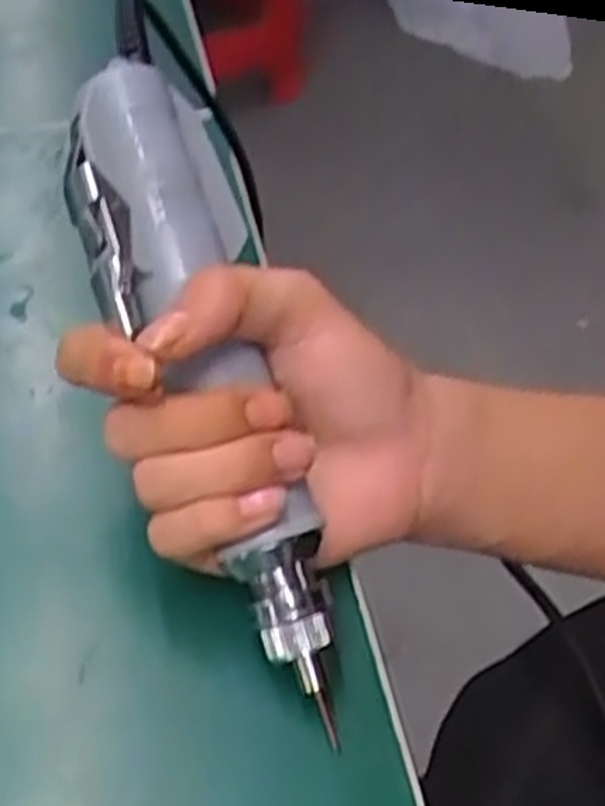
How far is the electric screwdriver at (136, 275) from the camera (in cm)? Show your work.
Edge pixels: (131, 60), (332, 747)
Actual size parallel to the image plane ≈ 22.6 cm
Size in pixels = √((332 - 131)² + (747 - 60)²) = 716 px
Focal length ≈ 1050 px
Distance = focal length × actual size / size in pixels = 1050 × 22.6 / 716 = 33.1 cm
